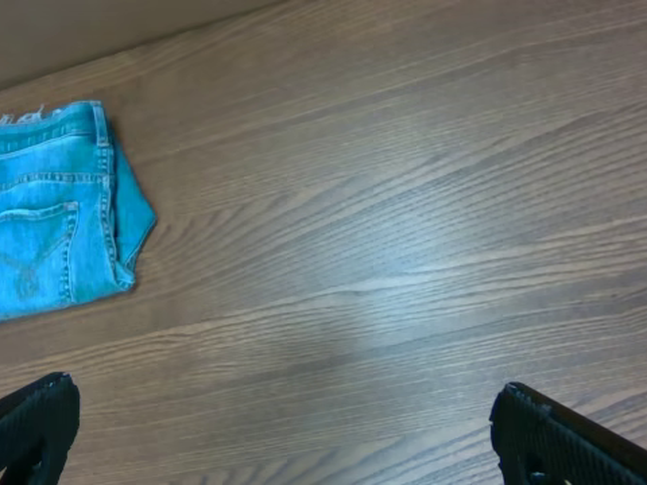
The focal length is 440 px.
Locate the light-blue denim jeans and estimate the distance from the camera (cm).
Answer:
(31,214), 46.6 cm

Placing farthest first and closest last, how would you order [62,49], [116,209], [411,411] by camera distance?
[62,49] > [116,209] > [411,411]

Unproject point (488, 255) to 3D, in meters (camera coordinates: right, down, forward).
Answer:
(0.175, 0.014, 0.483)

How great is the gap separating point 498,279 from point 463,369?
10.2 centimetres

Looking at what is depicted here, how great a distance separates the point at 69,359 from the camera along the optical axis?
1.612ft

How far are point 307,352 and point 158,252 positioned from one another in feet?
0.695

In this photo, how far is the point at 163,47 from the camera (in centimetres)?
56.3

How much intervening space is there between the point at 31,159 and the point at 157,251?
17.7cm

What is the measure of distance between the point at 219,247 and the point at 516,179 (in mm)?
342

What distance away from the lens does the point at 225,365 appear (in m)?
0.479

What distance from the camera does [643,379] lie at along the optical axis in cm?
45.1

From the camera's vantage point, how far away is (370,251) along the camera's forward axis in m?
0.493

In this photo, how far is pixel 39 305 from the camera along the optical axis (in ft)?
1.547

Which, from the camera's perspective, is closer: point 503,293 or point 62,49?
point 503,293

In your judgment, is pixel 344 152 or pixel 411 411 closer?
pixel 411 411

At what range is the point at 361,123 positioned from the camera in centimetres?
52.3

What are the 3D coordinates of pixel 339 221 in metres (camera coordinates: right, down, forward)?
(0.016, -0.024, 0.502)

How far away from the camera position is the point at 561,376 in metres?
0.456
